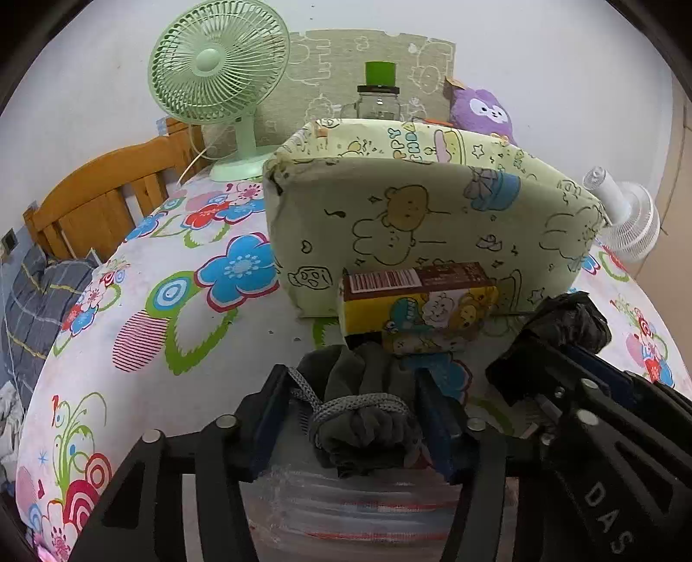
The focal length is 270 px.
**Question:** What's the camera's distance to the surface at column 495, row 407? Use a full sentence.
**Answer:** The estimated depth of the surface at column 495, row 407 from the camera is 121 mm.

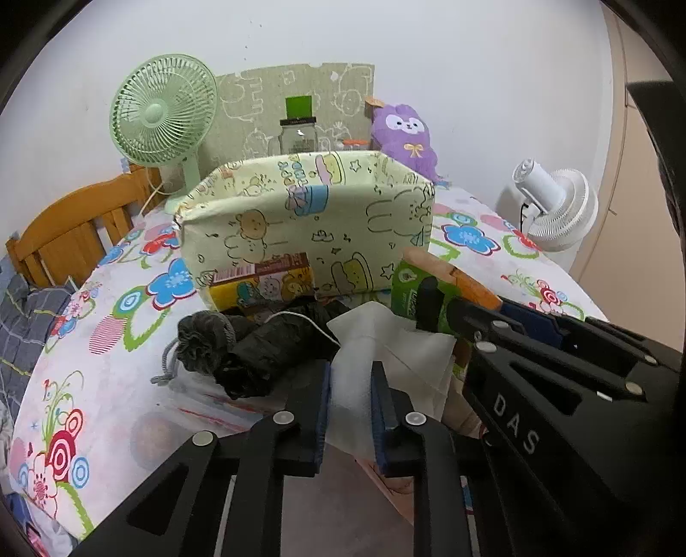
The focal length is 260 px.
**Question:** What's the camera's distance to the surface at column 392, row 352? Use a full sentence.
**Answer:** The estimated depth of the surface at column 392, row 352 from the camera is 125 mm.

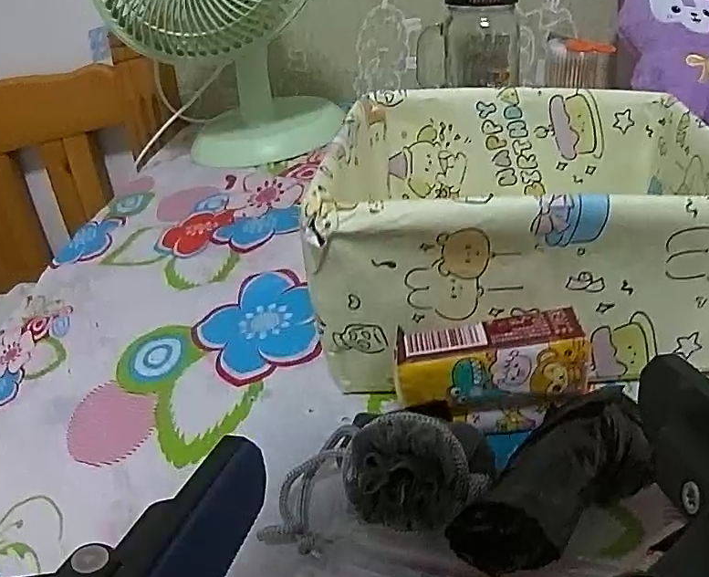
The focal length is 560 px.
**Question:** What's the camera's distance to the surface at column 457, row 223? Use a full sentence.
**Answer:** The estimated depth of the surface at column 457, row 223 from the camera is 194 mm.

